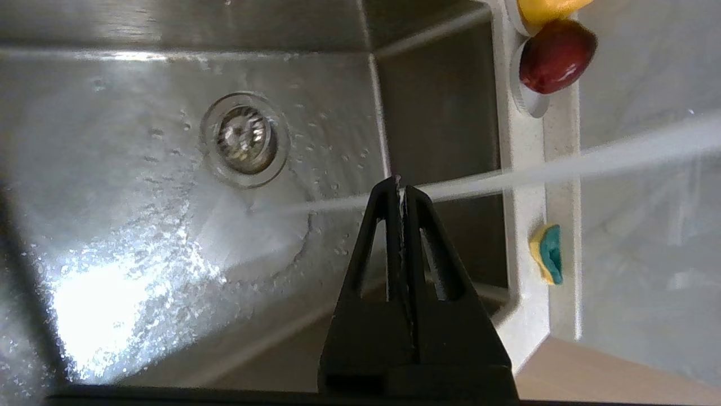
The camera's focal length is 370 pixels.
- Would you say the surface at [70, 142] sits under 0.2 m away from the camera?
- No
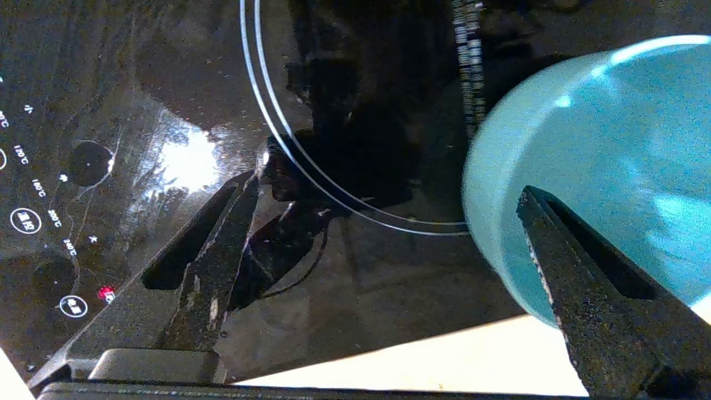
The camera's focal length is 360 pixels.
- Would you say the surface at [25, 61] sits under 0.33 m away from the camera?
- Yes
